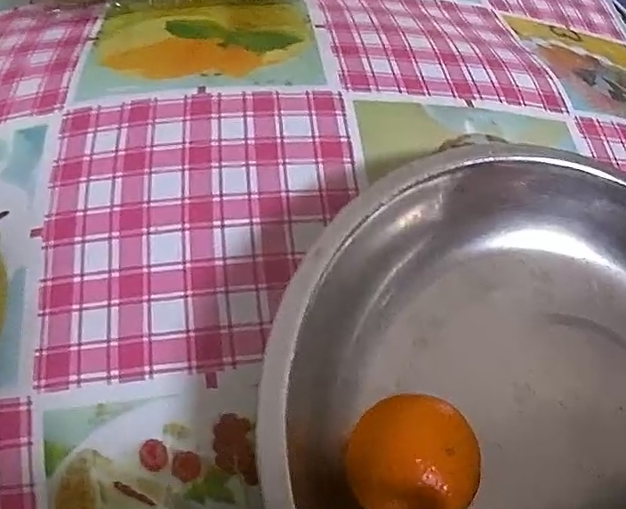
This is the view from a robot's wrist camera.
[INFO] the surface at x=28, y=257/the surface at x=127, y=107 closer to camera: The surface at x=28, y=257.
[INFO] depth at the surface at x=92, y=315: 17.8 cm.
[INFO] distant one of the surface at x=262, y=375, the surface at x=194, y=22: The surface at x=194, y=22.
[INFO] depth to the surface at x=121, y=134: 21.5 cm.
[INFO] depth at the surface at x=384, y=415: 14.1 cm.
[INFO] straight-line distance the surface at x=28, y=257 to the surface at x=92, y=315: 3.7 cm.
